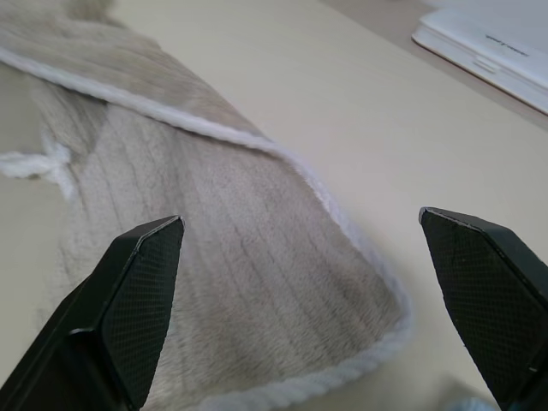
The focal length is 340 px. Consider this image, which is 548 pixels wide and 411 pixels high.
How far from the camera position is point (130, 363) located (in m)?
0.064

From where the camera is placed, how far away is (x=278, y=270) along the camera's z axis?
16.6 centimetres

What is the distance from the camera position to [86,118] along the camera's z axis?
0.702 feet

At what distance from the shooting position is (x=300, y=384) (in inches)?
5.34

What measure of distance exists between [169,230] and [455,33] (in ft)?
1.402

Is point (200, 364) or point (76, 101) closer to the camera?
point (200, 364)

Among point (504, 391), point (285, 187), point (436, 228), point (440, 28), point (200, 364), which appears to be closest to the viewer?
point (504, 391)

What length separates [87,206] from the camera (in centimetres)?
17.4

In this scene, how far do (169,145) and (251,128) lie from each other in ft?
0.190

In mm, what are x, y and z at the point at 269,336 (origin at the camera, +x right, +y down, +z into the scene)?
(0, 57, 145)

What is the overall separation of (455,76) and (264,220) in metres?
0.320

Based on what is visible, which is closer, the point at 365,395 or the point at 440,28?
the point at 365,395

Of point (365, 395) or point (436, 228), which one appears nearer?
point (436, 228)

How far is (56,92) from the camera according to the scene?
0.741 feet

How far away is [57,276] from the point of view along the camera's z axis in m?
0.149

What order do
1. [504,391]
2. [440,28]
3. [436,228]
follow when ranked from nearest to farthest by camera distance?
[504,391] < [436,228] < [440,28]

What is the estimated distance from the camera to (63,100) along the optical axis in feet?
0.729

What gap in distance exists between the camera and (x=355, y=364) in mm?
143

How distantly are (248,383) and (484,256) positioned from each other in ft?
0.331

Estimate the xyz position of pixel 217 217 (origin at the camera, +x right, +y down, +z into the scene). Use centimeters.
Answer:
(-2.8, 0.7, 18.1)

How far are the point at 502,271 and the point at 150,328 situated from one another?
74 millimetres

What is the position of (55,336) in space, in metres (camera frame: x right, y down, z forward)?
(-0.035, 0.022, 0.055)

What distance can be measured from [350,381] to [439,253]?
0.077 metres
